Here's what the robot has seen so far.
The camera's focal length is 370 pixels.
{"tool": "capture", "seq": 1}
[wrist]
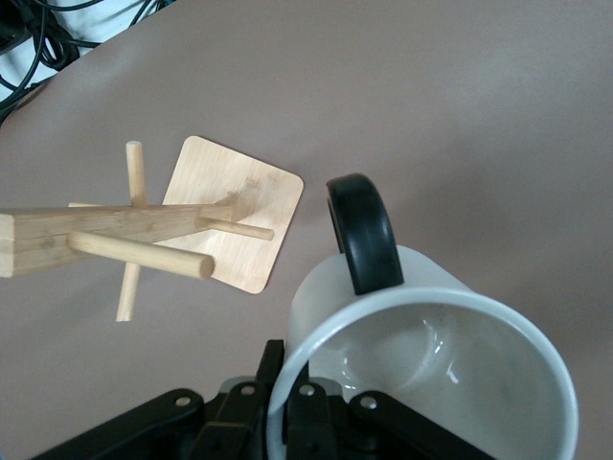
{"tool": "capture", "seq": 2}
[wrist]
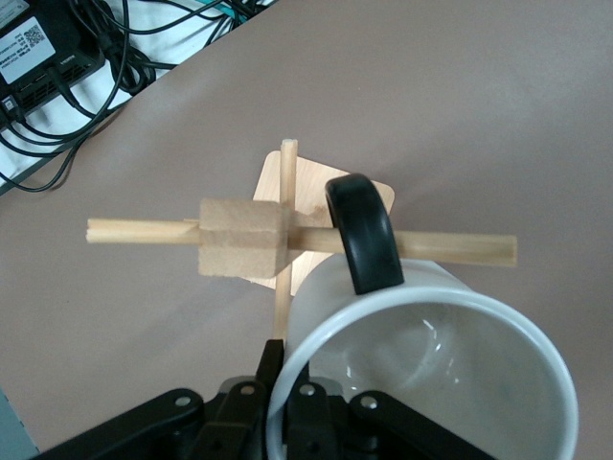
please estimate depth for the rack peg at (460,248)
4.8 inches.
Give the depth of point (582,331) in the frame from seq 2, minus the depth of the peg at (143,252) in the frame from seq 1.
11.0 inches.
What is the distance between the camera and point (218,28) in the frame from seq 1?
18.2 inches.
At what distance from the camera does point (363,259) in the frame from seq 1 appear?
4.5 inches.
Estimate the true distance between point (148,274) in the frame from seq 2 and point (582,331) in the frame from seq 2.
21.1 inches.
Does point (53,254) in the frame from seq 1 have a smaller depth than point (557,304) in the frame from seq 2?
Yes.
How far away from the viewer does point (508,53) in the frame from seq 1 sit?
17.5 inches.
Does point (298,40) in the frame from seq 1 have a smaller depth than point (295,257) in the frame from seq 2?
No.
